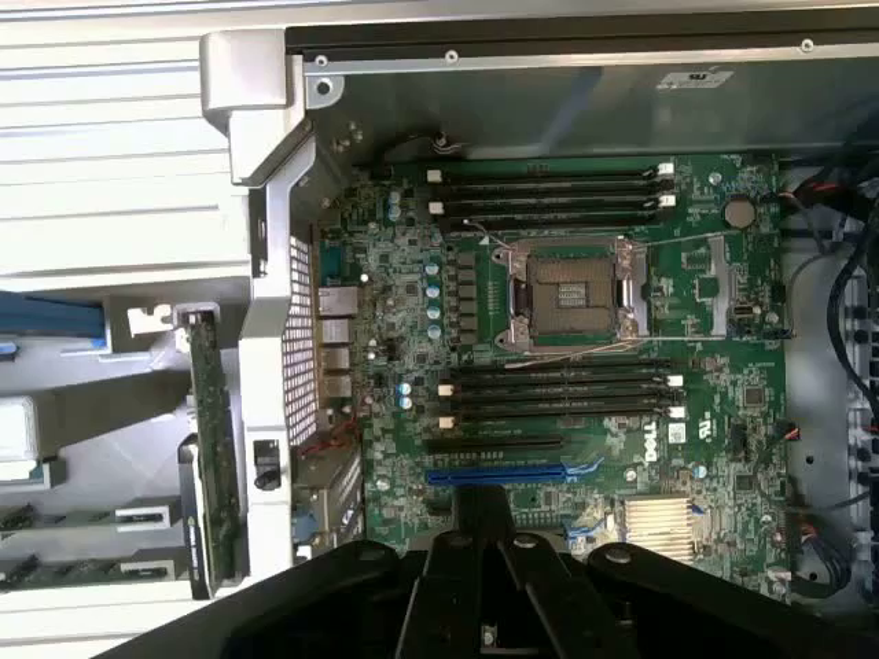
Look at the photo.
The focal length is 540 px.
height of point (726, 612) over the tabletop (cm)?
~28.1 centimetres
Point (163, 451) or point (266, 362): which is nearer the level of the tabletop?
Point (163, 451)
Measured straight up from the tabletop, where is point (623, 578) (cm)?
~27.0 centimetres
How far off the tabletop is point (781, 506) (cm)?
~0.0 centimetres
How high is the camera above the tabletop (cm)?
~36.7 centimetres
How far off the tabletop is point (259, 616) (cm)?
~28.6 centimetres
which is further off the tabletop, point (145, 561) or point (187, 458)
Point (187, 458)
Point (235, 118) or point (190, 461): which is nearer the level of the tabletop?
Point (190, 461)
